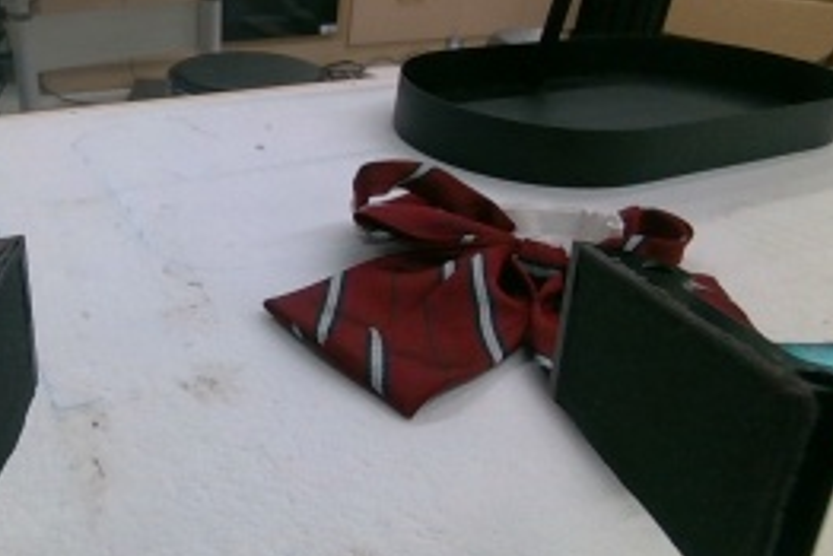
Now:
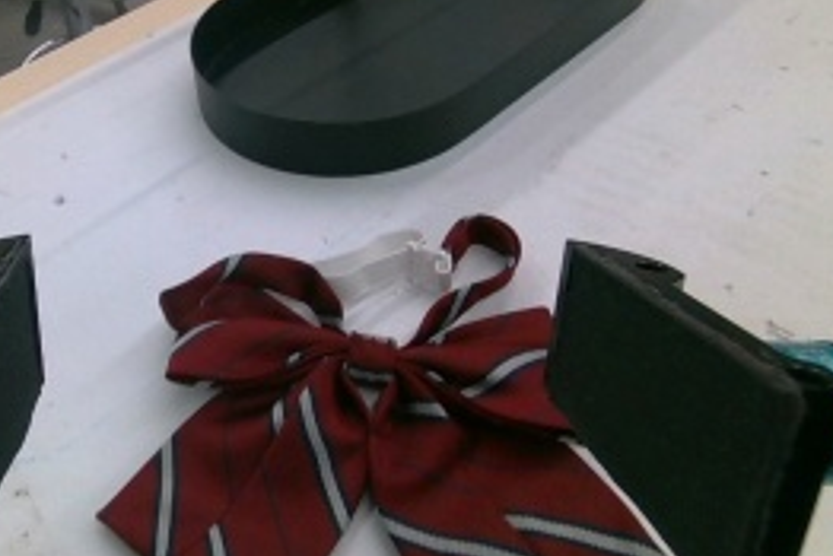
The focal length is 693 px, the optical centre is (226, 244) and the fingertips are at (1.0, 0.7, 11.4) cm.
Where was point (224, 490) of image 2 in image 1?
[386, 310]
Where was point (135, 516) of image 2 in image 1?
[301, 307]
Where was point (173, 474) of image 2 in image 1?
[340, 292]
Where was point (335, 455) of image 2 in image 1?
[496, 310]
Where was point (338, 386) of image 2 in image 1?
[507, 266]
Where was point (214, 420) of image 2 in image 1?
[384, 268]
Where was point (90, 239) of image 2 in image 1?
[283, 171]
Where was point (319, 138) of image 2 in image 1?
[499, 135]
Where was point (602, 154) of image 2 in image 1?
[779, 217]
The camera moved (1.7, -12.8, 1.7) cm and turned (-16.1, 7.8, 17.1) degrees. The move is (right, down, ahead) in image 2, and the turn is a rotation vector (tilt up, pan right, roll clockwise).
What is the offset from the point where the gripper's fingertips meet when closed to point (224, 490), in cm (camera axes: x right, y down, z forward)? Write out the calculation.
Same point in image 1: (386, 310)
Lens distortion: small
Without the rotation = (386, 310) rotated by (16.1, -7.8, -17.1) degrees = (275, 81)
Disparity in y = 81 - 490 = -409 px
Pixels from centre = 81 - 244 = -163 px
Depth = (focal length * move down - pixels from centre * move ahead) / disparity = (693 * (-12.8) - (-163) * 1.7) / (-409) = (-8870.4 - (-277.1)) / (-409) = -8593.3 / (-409) = 21.0 cm
Right of the camera = (x - centre x) * depth / focal length = (224 - 226) * 21.0 / 693 = -0.1 cm
Down from the camera = (y - centre y) * depth / focal length = (490 - 244) * 21.0 / 693 = 7.5 cm
From the fingertips = (right, down, depth) - fingertips = (-0.1, 7.5, 21.0) - (1.0, 0.7, 11.4) = (-1.1, 6.8, 9.6) cm
Between the fingers? no
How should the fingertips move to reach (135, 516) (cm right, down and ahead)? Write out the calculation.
Same point in image 1: (301, 307)
Lens distortion: small
Without the rotation = (301, 307) rotated by (16.1, -7.8, -17.1) degrees = (194, 102)
Disparity in y = 102 - 516 = -414 px
Pixels from centre = 102 - 244 = -142 px
Depth = (focal length * move down - pixels from centre * move ahead) / disparity = (693 * (-12.8) - (-142) * 1.7) / (-414) = (-8870.4 - (-241.4)) / (-414) = -8629 / (-414) = 20.8 cm
Right of the camera = (x - centre x) * depth / focal length = (135 - 226) * 20.8 / 693 = -2.7 cm
Down from the camera = (y - centre y) * depth / focal length = (516 - 244) * 20.8 / 693 = 8.2 cm
From the fingertips = (right, down, depth) - fingertips = (-2.7, 8.2, 20.8) - (1.0, 0.7, 11.4) = (-3.7, 7.5, 9.4) cm
Between the fingers? no
